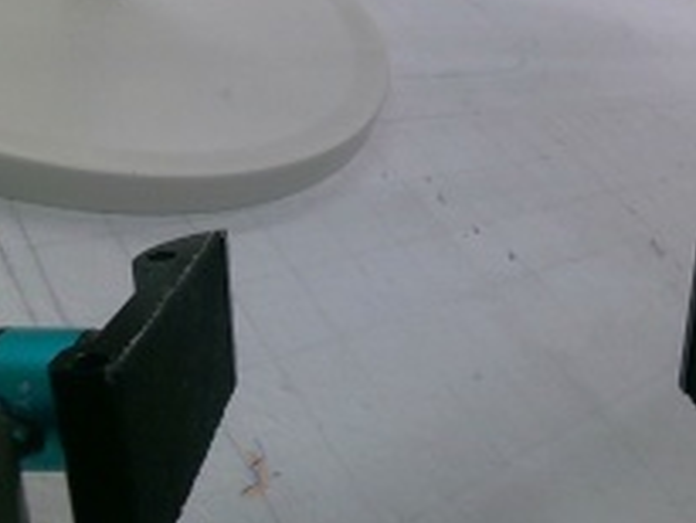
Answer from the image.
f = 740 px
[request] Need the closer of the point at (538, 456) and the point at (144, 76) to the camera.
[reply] the point at (538, 456)
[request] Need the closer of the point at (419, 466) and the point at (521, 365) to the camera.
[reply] the point at (419, 466)
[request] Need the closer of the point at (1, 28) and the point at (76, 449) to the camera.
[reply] the point at (76, 449)
